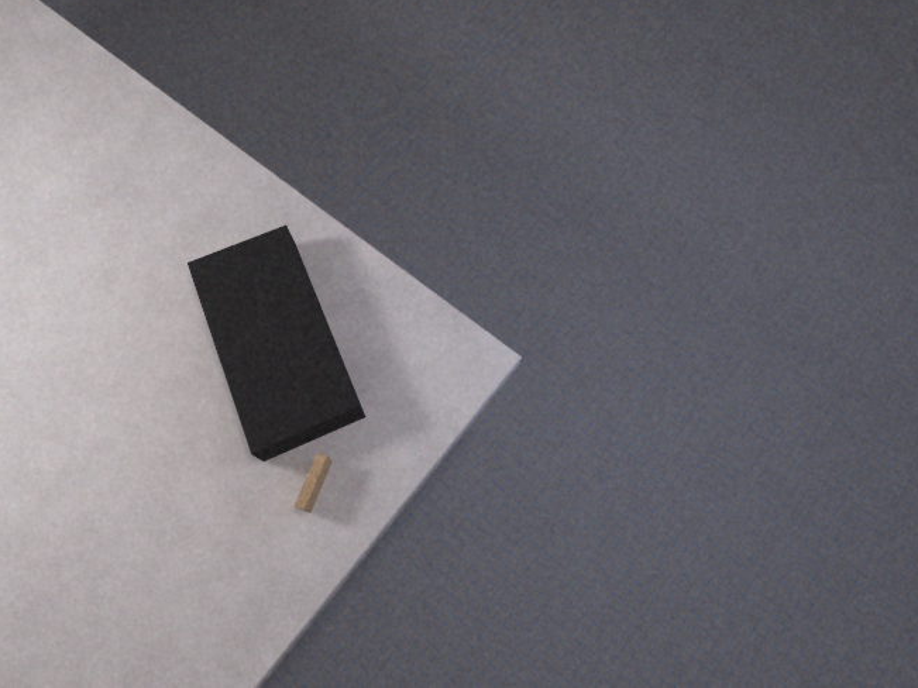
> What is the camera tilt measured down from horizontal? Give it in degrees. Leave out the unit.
71
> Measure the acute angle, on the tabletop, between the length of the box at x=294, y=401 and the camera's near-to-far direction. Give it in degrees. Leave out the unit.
24
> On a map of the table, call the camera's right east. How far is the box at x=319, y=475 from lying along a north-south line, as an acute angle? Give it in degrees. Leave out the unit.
20
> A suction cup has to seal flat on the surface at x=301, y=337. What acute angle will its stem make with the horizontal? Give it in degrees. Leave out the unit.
90
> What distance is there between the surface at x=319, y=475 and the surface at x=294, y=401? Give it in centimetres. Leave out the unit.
9
